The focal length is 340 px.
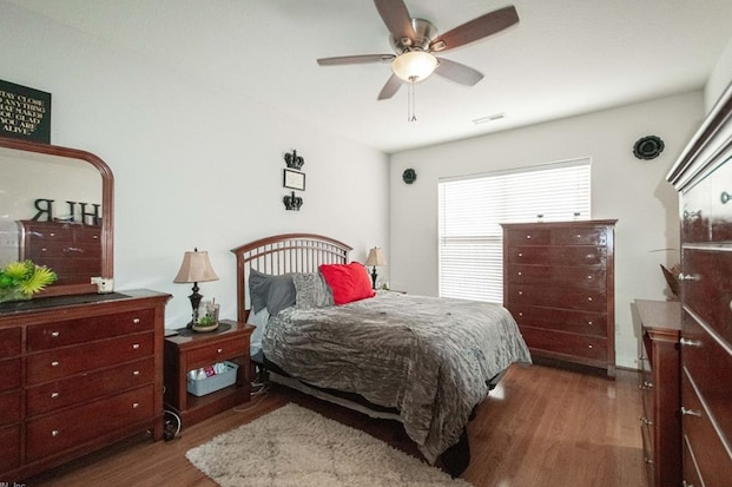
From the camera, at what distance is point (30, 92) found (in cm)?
205

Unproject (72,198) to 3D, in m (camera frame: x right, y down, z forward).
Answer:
(-1.95, -0.30, 2.23)

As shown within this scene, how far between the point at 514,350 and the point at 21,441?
3152mm

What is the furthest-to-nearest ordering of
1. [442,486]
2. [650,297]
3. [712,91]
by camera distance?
1. [650,297]
2. [712,91]
3. [442,486]

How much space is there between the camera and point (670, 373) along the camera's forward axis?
4.88ft

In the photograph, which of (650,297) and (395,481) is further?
(650,297)

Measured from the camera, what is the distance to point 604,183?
3.63 m

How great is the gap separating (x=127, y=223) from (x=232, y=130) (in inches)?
49.7

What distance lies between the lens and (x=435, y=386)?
1.95 m

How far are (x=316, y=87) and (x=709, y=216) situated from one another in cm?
283

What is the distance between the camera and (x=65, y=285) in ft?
7.09

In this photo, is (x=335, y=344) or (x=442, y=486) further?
(x=335, y=344)

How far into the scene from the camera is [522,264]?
3657 millimetres

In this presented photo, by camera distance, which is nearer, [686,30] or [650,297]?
[686,30]

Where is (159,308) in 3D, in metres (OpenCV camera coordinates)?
(-1.34, 0.42, 2.18)

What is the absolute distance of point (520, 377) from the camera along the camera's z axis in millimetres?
3308

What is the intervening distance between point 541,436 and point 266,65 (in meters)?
3.37

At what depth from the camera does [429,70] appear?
2.07 meters

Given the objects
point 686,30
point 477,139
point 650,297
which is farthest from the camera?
point 477,139

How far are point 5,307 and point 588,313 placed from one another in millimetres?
4355

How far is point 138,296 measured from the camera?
213 cm

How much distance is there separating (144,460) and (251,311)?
1.37 meters

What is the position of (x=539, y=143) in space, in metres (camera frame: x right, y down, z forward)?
(2.06, -1.19, 4.02)
